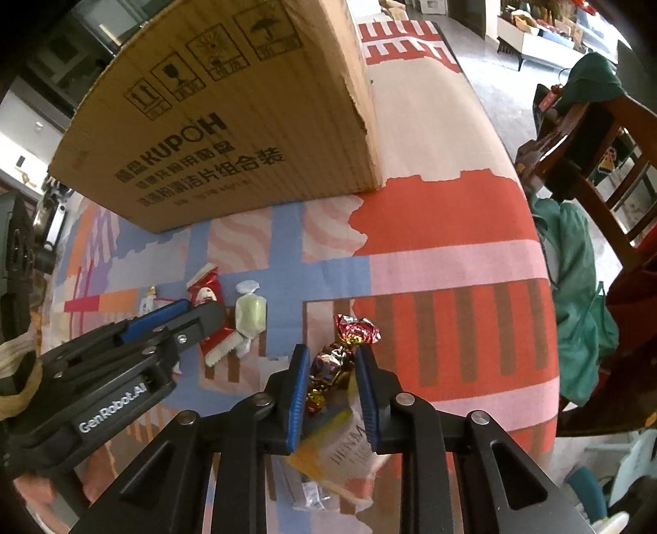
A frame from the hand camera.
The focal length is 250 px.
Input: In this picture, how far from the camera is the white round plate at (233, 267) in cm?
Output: This photo doesn't show any white round plate.
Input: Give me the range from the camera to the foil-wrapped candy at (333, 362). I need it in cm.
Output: The distance from the camera to the foil-wrapped candy at (333, 362) is 11.3 cm.
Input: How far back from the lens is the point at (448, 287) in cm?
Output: Along the camera's viewing axis, the point at (448, 287) is 13.0 cm out.
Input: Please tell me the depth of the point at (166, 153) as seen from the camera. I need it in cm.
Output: The camera is separated from the point at (166, 153) by 10.6 cm.
